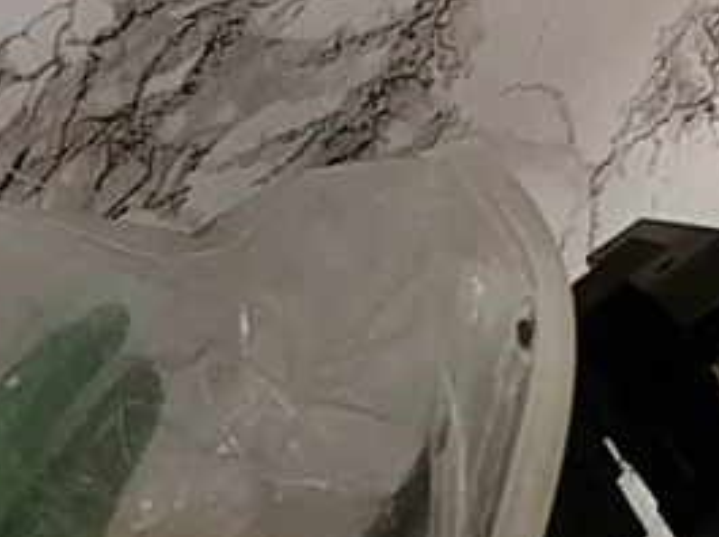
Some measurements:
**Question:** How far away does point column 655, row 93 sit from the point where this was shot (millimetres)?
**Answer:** Depth: 311 mm.

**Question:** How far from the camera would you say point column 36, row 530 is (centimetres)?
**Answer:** Maybe 19 cm.

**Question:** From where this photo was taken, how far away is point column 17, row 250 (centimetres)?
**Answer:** Depth: 21 cm.

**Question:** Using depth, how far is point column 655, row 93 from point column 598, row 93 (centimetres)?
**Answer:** ~3 cm

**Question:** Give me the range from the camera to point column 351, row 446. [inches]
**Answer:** 8 in or so.

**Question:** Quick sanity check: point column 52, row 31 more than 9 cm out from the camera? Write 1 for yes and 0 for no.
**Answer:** 1

